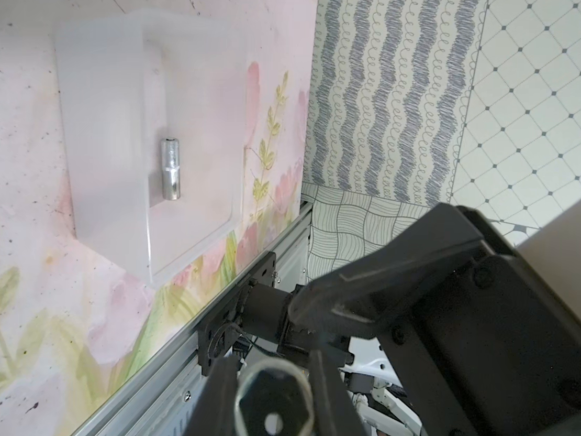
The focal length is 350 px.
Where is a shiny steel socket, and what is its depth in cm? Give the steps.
Location: (170, 144)
Opposite edges: (169, 137), (172, 199)
Size in pixels = √((172 - 169)² + (199 - 137)²) = 62 px
True size ≈ 5.0 cm
Distance from the camera = focal length · true size / size in pixels = 350 · 5.0 / 62 = 28.2 cm
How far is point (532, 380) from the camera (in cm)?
12.1
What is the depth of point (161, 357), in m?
0.348
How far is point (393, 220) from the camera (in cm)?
70.2
